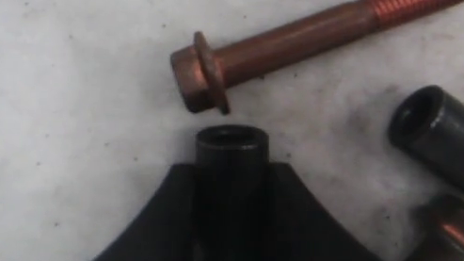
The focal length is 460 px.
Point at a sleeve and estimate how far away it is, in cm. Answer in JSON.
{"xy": [230, 208], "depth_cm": 10.4}
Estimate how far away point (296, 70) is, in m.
0.114
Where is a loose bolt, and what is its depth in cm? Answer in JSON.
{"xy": [307, 44], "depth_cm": 10.4}
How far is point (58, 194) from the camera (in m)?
0.117
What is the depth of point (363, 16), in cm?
10.4
